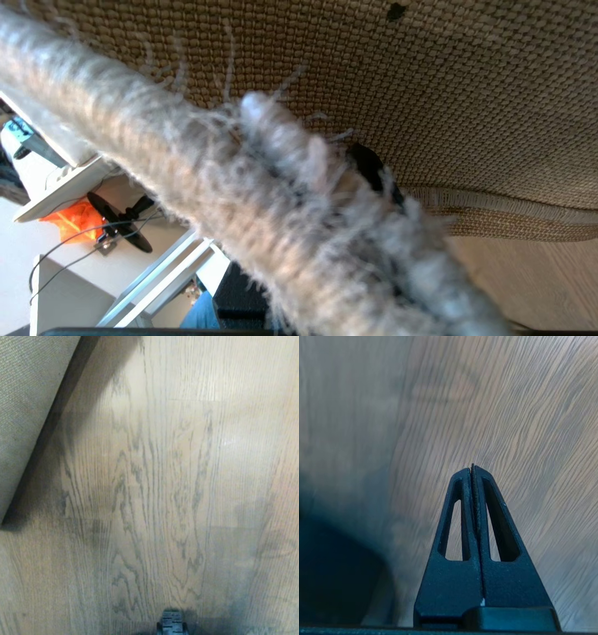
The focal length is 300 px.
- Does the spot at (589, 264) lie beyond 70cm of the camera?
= No.
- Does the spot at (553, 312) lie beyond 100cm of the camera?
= No.
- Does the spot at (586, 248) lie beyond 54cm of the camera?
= No.
